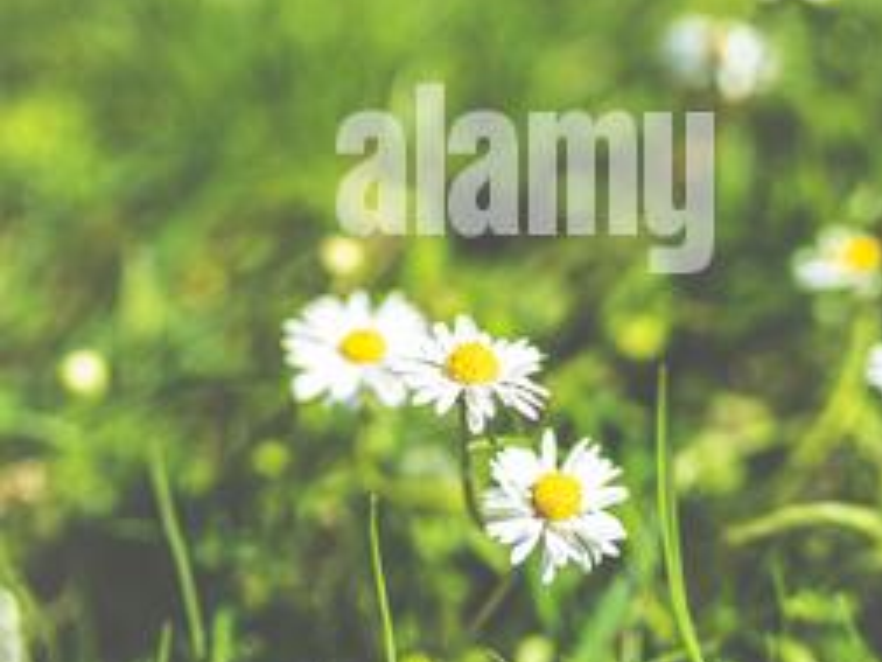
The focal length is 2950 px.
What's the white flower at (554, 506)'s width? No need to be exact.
22 mm

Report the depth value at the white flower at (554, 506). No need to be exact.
430 mm

